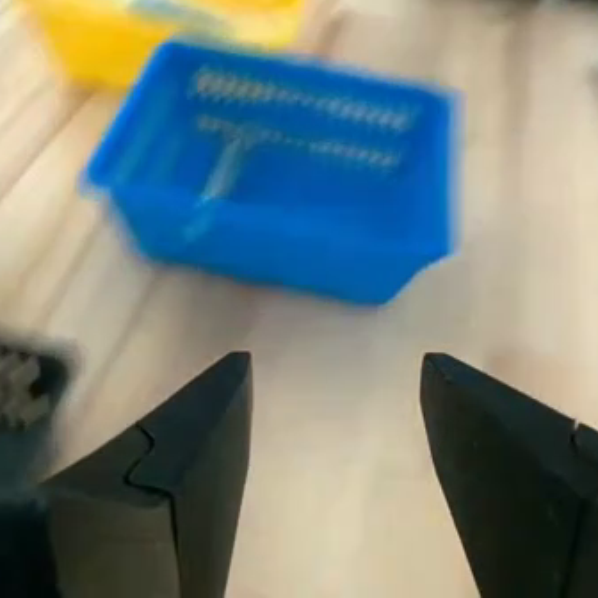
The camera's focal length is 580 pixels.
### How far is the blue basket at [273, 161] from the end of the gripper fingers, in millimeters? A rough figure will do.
Roughly 235 millimeters.

